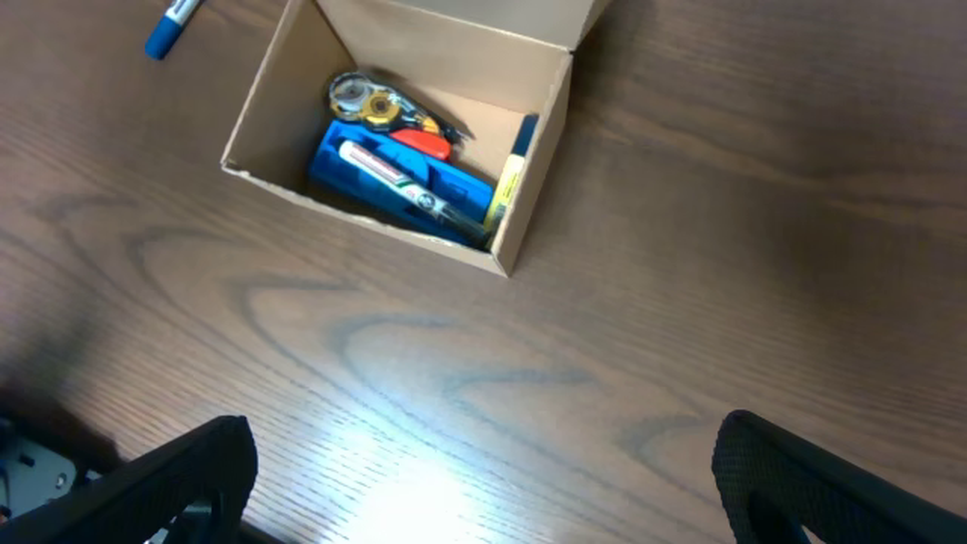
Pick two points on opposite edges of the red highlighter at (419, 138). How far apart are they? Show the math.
True size: about 4.2 cm
Edges: (402, 130), (450, 152)
Size in pixels = sqrt((450 - 402)^2 + (152 - 130)^2) = 53 px
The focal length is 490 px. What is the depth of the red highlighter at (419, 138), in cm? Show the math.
Distance from the camera = focal length * true size / size in pixels = 490 * 4.2 / 53 = 38.8 cm
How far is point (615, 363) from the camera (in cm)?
36.0
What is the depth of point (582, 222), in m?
0.378
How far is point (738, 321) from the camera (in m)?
0.353
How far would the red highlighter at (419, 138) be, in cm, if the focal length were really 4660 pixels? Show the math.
Distance from the camera = focal length * true size / size in pixels = 4660 * 4.2 / 53 = 369.3 cm
